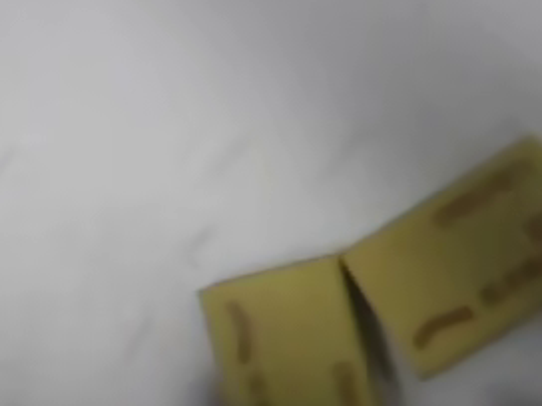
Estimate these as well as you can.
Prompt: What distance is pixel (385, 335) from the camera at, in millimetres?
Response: 146 millimeters

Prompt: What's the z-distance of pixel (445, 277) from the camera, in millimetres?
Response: 136 millimeters

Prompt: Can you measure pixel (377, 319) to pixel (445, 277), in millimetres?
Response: 15 millimeters

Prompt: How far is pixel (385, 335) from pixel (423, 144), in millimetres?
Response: 29 millimeters

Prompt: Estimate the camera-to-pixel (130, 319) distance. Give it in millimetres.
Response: 150 millimeters

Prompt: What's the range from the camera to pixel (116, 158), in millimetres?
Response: 150 millimeters

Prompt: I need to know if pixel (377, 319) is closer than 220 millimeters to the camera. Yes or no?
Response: Yes

